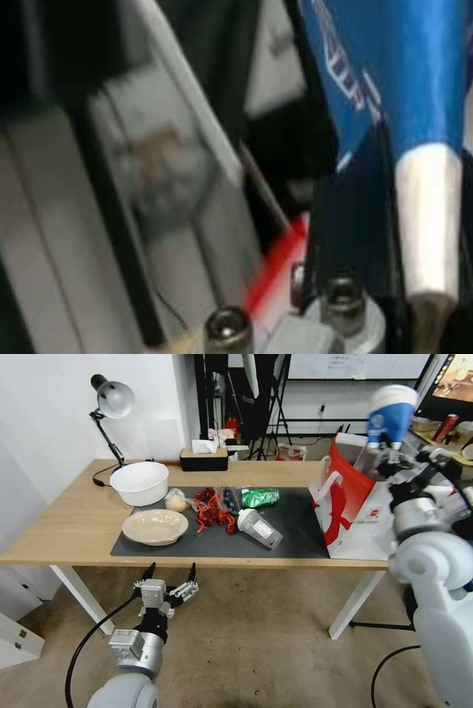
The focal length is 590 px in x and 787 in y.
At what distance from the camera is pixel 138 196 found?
194.2 centimetres

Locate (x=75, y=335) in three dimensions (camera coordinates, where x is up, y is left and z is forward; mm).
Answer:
(-230, 302, 1232)

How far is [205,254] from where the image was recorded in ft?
6.22

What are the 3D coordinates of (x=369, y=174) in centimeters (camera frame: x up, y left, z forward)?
(0.0, -2.7, 11.5)

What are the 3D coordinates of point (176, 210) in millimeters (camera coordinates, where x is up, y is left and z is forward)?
(-77, 175, 1889)

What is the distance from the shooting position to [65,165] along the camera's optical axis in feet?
4.41

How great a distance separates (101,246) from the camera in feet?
4.57

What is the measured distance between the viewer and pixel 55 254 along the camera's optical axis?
1.23 metres

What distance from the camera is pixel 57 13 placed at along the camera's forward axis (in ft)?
3.60

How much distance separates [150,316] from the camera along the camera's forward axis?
147.5cm

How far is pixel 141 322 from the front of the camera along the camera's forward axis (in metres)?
1.46

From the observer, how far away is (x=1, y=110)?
956mm
